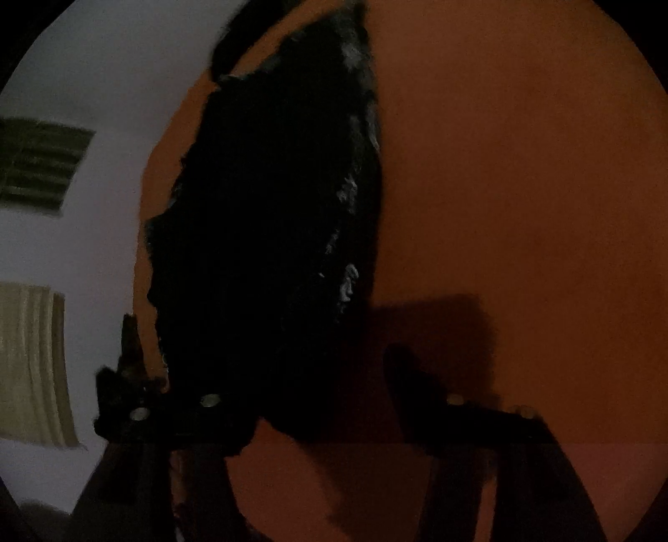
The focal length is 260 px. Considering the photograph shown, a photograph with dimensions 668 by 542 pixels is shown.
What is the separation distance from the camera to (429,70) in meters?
0.10

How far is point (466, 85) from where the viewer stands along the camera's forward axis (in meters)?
0.09

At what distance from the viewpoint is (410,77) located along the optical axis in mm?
107

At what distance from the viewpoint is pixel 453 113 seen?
3.64 inches

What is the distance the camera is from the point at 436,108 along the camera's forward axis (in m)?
0.10

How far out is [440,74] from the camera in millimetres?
95

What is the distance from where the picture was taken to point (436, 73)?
9.7 centimetres

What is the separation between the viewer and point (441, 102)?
0.10 m
